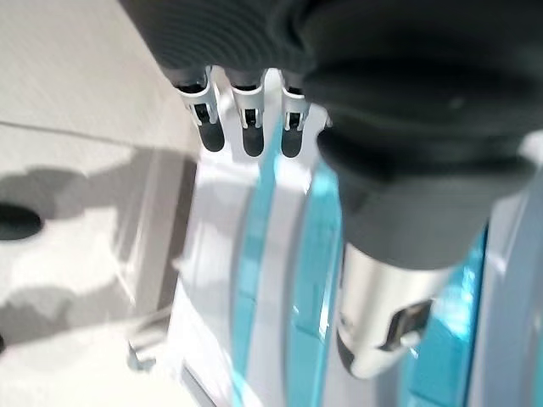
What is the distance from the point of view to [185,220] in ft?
2.327

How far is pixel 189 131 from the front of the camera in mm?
691

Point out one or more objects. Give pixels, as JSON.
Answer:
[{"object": "drawer fronts", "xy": [318, 281]}]
